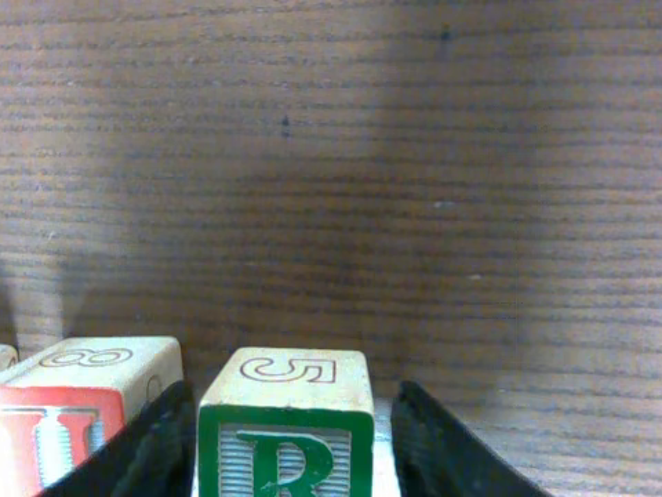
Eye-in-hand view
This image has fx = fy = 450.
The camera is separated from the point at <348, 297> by 4 inches.
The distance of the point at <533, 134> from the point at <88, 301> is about 4 inches.
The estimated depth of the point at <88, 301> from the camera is 4 inches.
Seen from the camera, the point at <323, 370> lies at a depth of 4 inches.
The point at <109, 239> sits 4 inches from the camera.
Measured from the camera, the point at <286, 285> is 4 inches away.
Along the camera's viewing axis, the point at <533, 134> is 4 inches out.
